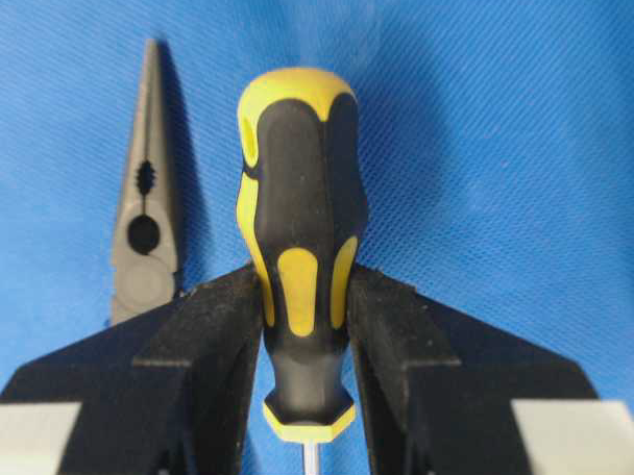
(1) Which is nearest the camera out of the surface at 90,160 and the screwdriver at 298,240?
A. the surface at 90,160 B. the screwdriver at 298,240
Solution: B.
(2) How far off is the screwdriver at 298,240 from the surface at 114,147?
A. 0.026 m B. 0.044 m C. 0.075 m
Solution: C.
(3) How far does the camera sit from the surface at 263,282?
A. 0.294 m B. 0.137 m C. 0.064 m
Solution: B.
